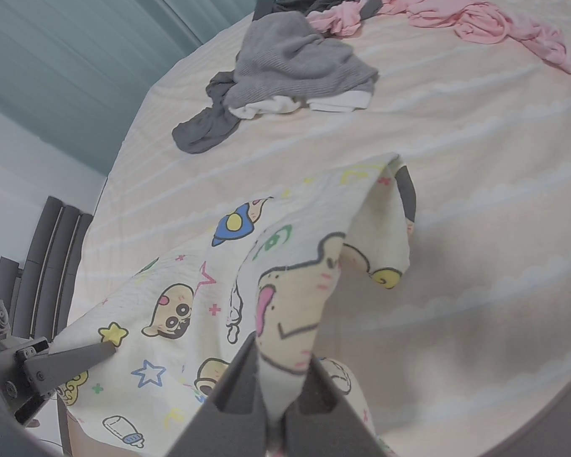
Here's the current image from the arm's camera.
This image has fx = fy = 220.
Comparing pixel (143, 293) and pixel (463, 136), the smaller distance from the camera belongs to pixel (143, 293).
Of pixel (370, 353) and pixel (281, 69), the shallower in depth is pixel (370, 353).
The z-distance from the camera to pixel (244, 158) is 0.310 metres.
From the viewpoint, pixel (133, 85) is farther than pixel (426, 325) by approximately 0.989 metres.
